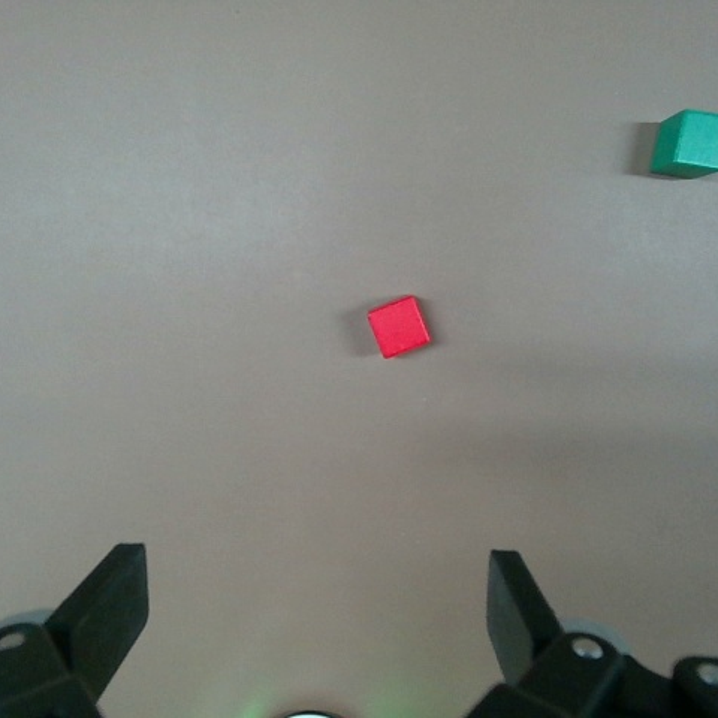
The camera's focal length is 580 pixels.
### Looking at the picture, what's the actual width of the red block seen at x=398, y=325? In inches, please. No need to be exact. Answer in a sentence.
From the image, the width of the red block seen at x=398, y=325 is estimated at 2in.

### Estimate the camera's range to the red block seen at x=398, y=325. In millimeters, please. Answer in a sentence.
The depth of the red block seen at x=398, y=325 is 578mm.

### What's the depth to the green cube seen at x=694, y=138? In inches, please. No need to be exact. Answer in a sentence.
The distance between the lens and the green cube seen at x=694, y=138 is 21in.

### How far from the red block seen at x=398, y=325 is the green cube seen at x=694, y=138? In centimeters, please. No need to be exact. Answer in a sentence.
Measured point to point, the green cube seen at x=694, y=138 and the red block seen at x=398, y=325 are 33cm apart.

